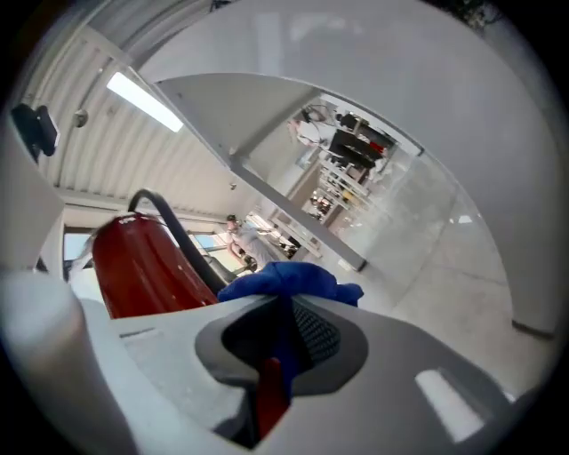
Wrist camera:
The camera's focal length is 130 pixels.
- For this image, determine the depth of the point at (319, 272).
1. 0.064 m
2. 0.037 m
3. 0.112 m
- 3
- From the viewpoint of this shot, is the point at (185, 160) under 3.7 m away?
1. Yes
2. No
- 1
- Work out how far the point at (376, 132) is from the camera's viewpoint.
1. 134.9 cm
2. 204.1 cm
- 2
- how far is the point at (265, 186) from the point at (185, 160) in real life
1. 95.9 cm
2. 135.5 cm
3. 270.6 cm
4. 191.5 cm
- 3
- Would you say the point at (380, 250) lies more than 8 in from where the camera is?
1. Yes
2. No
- 1
